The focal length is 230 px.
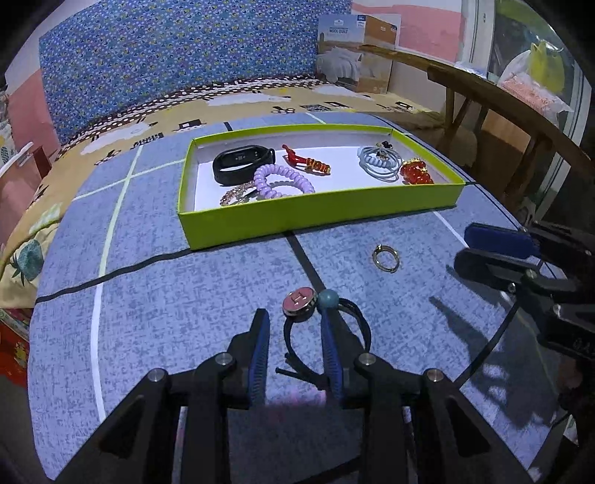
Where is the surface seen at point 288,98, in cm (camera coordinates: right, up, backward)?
(-2.5, 65.5, -78.7)

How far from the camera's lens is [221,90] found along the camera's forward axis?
0.93 metres

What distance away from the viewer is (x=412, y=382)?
0.07 meters

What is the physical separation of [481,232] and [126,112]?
1.44 m

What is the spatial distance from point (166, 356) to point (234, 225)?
0.10 meters

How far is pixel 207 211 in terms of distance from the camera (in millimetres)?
135

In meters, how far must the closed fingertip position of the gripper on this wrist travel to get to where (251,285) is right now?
0.03

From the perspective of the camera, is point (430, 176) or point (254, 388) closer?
point (254, 388)

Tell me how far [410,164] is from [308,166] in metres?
0.12

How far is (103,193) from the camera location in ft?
0.69

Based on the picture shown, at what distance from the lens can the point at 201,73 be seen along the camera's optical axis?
2.964 ft

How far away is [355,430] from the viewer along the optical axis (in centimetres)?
8.6

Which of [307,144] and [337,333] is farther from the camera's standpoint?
[307,144]

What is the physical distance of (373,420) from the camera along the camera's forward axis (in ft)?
0.16

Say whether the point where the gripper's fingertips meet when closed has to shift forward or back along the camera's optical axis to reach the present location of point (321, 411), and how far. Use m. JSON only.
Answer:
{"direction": "back", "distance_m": 0.037}

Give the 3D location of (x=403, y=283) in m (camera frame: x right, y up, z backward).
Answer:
(0.077, -0.019, -0.147)

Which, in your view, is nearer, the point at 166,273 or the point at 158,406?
the point at 158,406

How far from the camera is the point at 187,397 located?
0.06 meters

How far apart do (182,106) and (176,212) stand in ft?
2.94

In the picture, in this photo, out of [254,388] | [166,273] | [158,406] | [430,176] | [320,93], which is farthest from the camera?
[320,93]

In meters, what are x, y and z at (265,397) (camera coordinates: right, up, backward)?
(-0.014, -0.070, -0.098)

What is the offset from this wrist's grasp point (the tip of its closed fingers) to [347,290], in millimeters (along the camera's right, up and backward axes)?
(34, 13, -11)

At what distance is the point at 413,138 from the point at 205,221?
1.342ft

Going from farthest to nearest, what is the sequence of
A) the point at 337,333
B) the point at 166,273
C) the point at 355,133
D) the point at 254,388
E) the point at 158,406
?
the point at 355,133, the point at 166,273, the point at 337,333, the point at 254,388, the point at 158,406

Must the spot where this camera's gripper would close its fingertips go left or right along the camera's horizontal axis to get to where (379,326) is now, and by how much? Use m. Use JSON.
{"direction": "right", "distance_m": 0.051}

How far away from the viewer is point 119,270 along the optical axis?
14.1 centimetres

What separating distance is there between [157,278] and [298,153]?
21.2cm
